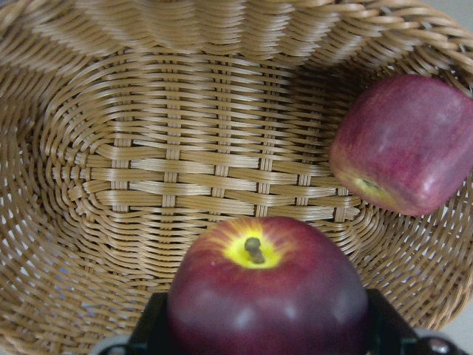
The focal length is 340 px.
In image space, the end effector points at the basket at (148, 170) after moving up.
In the gripper frame, the vertical correction needed to align with the dark maroon apple at (266, 292) is 0.021m up.
Aiming the tool tip at the streaky red apple at (406, 144) without moving forward requires 0.077m right and 0.073m up.
The gripper's remaining advance to be level with the streaky red apple at (406, 144) is 0.031m.
Projected onto the approach axis, the distance from the fingertips to the basket at (148, 170) comes to 0.079m.
Horizontally, the basket at (148, 170) is offset from the gripper to the left.
